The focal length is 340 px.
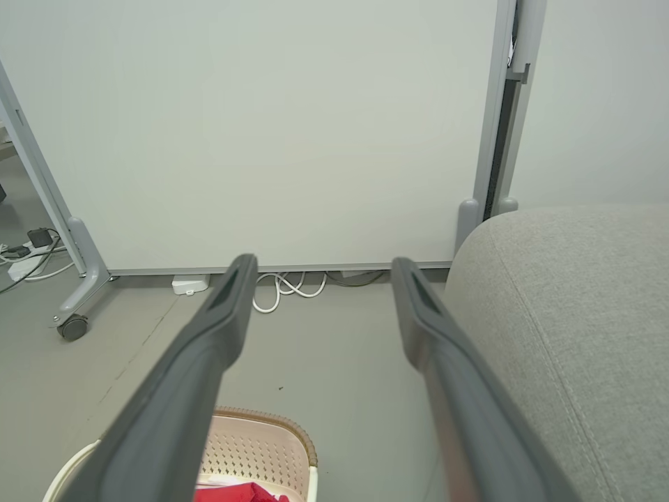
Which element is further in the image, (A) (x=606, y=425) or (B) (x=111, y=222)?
(B) (x=111, y=222)

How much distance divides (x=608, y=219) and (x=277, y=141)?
56.2cm

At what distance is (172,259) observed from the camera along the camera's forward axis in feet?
2.868

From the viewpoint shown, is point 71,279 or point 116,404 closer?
point 116,404

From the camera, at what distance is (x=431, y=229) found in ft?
2.561

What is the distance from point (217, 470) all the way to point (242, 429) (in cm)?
11.0

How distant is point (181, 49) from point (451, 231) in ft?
2.160

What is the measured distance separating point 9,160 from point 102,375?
271.0cm

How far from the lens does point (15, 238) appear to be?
52.51 inches

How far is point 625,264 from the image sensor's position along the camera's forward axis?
1.040 ft

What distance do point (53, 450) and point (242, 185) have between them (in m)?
0.604

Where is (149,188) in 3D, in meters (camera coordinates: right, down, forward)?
(-0.425, -0.143, 0.767)

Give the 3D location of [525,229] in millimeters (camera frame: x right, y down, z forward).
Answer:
(232, -27, 417)

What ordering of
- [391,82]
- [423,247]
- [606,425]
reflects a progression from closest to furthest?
1. [606,425]
2. [391,82]
3. [423,247]

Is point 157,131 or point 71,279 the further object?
point 71,279

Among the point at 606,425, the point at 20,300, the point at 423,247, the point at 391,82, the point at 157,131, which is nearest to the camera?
the point at 606,425

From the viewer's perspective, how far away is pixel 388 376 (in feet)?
2.161

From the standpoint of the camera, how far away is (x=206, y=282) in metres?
0.929

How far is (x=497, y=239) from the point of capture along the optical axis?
0.425 meters

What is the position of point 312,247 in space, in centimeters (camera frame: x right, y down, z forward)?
(-5.4, -1.0, 82.7)

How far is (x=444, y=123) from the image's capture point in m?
0.653

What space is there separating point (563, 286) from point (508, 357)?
0.084m

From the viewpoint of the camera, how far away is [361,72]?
0.614m
